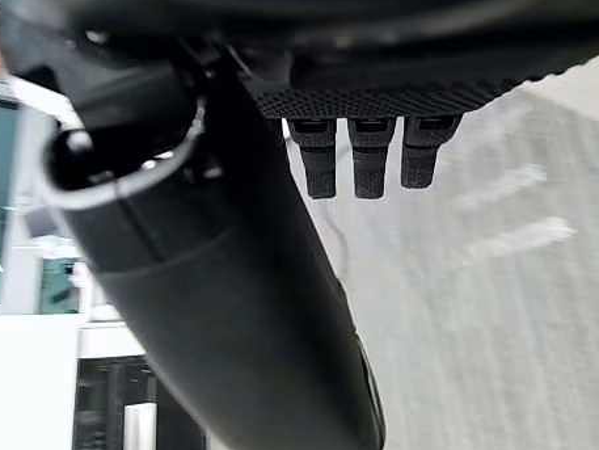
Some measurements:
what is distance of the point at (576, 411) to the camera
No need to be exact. Approx. 61 centimetres
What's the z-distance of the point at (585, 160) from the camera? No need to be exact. Approx. 62 centimetres
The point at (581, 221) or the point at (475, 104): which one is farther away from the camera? The point at (581, 221)
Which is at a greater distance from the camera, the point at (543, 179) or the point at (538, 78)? The point at (543, 179)
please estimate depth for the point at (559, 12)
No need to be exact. Approx. 5 centimetres
